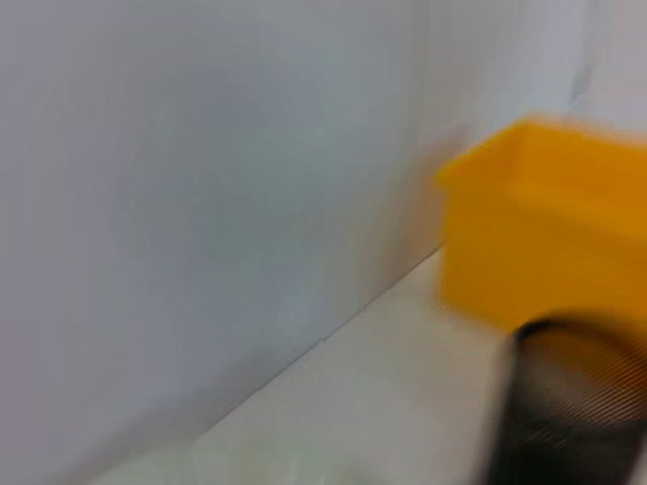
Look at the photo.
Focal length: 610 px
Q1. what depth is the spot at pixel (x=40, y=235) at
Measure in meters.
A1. 0.266 meters.

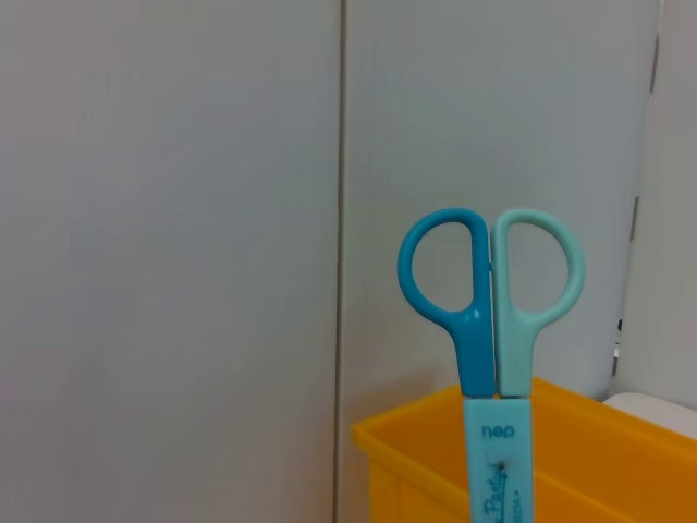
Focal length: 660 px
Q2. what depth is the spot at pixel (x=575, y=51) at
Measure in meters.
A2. 0.512 meters.

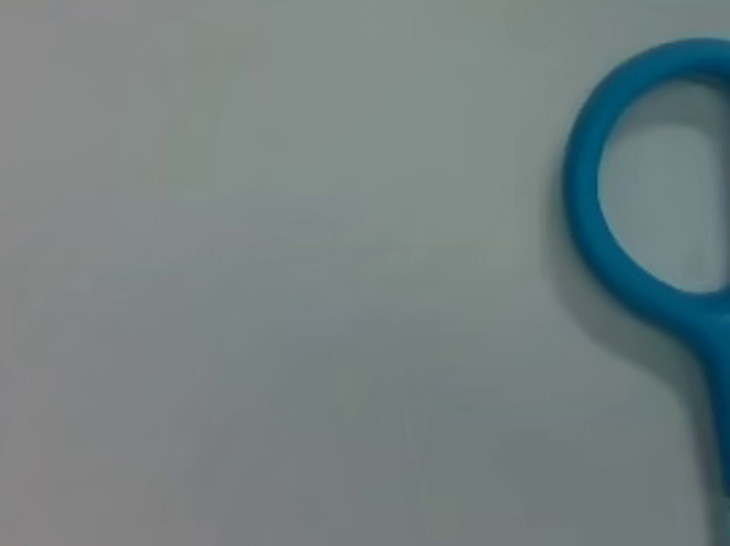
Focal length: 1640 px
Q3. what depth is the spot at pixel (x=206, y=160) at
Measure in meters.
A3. 0.199 meters.

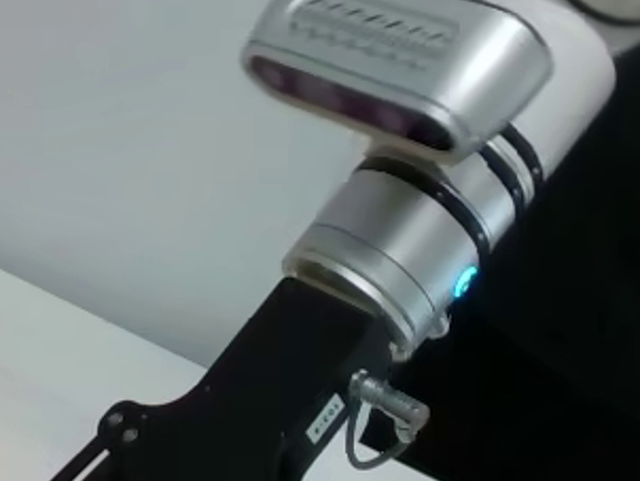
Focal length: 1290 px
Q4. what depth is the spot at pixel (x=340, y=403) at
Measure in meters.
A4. 0.414 meters.

